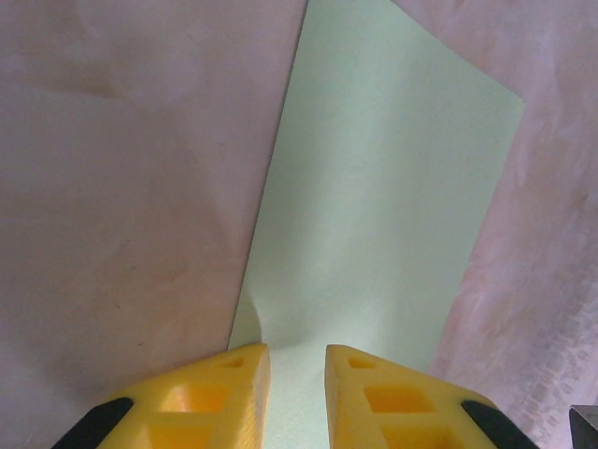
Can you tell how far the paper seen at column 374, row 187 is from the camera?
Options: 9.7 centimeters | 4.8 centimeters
9.7 centimeters
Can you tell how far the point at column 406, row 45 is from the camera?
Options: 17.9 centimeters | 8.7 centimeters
8.7 centimeters
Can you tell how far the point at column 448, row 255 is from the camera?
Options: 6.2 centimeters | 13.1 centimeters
13.1 centimeters
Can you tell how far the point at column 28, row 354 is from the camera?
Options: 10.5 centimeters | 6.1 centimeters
6.1 centimeters
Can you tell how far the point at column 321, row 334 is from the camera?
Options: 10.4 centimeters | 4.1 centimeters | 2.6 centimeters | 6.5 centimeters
10.4 centimeters
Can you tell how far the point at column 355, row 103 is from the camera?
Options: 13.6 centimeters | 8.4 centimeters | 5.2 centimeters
8.4 centimeters
